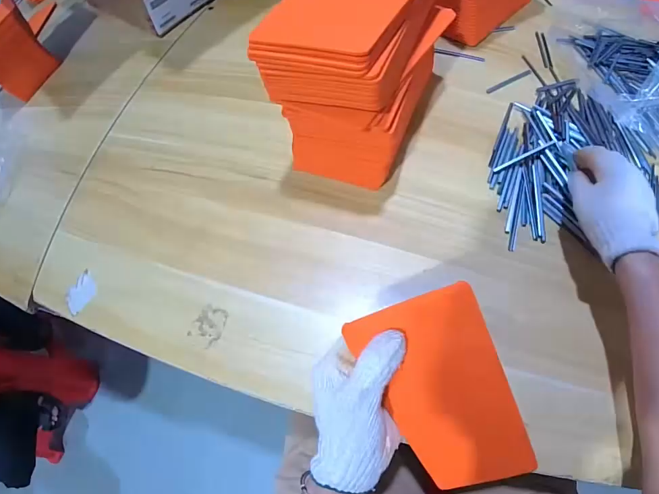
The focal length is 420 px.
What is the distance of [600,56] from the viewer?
478 millimetres

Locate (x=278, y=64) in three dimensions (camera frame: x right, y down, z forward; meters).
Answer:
(-0.046, -0.139, 0.298)

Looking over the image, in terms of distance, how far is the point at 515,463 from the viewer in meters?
0.296

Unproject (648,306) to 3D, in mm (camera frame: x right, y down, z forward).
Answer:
(260, 41, 268)

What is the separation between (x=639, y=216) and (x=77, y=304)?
589 mm

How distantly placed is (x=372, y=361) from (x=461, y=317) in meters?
0.069

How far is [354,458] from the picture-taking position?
0.277 m

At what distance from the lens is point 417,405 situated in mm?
297

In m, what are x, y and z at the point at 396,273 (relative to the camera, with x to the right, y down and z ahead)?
(0.063, 0.025, 0.389)

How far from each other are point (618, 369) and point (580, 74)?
406mm

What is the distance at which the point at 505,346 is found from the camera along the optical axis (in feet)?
1.161

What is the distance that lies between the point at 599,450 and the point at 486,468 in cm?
11.9

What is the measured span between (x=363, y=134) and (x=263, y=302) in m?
0.177

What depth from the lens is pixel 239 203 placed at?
17.17 inches

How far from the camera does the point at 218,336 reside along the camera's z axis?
38.6cm

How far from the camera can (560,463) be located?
300 mm

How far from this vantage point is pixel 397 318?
0.931ft

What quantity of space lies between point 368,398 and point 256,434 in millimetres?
826
